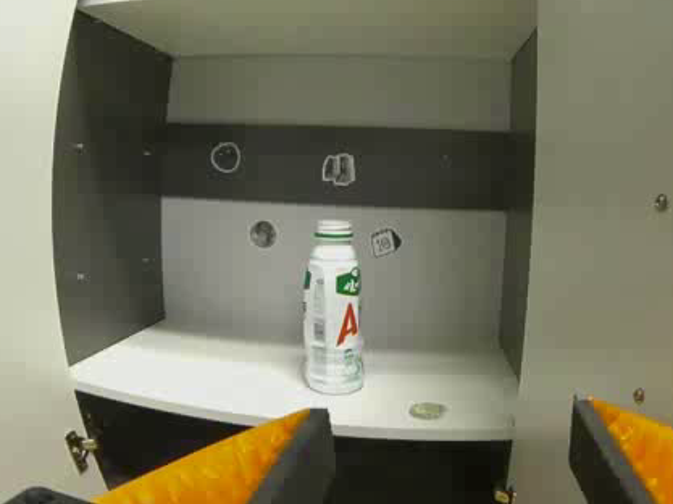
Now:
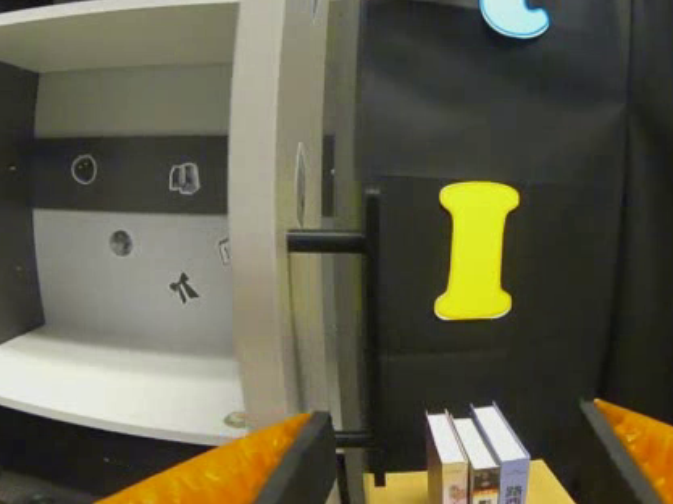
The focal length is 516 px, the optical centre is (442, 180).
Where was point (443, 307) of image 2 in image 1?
hidden
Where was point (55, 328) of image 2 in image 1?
[182, 322]
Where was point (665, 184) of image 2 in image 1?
out of view
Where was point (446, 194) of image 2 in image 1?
hidden
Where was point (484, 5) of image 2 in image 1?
hidden
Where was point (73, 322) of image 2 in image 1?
[202, 316]
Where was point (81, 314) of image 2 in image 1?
[212, 307]
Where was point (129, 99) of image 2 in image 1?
[278, 87]
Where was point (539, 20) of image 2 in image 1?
hidden
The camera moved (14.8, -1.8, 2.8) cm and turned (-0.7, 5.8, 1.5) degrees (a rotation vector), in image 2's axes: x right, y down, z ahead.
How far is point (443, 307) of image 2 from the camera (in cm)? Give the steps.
In image 1: hidden, so can't triangulate
Estimated depth ≈ 104.3 cm
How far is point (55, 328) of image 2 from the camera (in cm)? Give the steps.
In image 1: (182, 322)
Lens distortion: too large to triangulate
Estimated depth ≈ 61.9 cm
